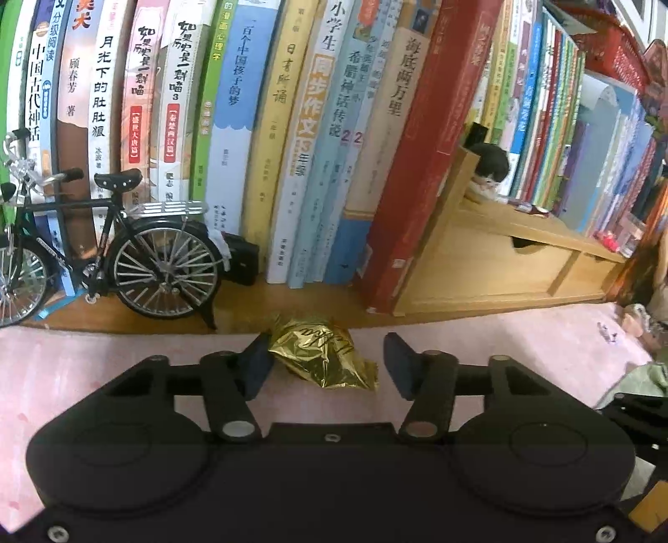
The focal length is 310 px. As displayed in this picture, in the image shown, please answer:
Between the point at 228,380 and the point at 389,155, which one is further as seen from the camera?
the point at 389,155

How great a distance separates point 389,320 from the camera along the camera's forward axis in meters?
0.224

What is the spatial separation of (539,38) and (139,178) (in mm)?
337

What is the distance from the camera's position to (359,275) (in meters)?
0.238

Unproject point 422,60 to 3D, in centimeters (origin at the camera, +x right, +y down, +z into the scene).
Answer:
(5.4, -12.2, 15.5)

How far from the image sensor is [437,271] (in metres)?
0.225

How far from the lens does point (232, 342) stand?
167mm

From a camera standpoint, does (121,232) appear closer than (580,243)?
Yes

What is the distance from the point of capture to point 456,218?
0.200 m

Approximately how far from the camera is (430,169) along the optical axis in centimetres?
17.2

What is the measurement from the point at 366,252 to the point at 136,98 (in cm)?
17.9

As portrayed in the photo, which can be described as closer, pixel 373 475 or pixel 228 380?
pixel 373 475

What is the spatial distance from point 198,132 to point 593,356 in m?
0.410

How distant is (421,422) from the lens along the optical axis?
60 millimetres

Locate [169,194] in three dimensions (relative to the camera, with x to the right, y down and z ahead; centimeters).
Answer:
(-8.9, -3.9, 15.5)

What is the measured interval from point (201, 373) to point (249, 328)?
10.7 centimetres

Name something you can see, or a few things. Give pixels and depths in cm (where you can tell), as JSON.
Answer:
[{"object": "pink mat", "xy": [104, 363], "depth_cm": 12.7}, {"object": "crumpled gold foil wrapper", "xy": [321, 359]}, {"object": "model bicycle", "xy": [125, 259], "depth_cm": 14.3}]

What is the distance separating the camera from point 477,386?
0.257 ft
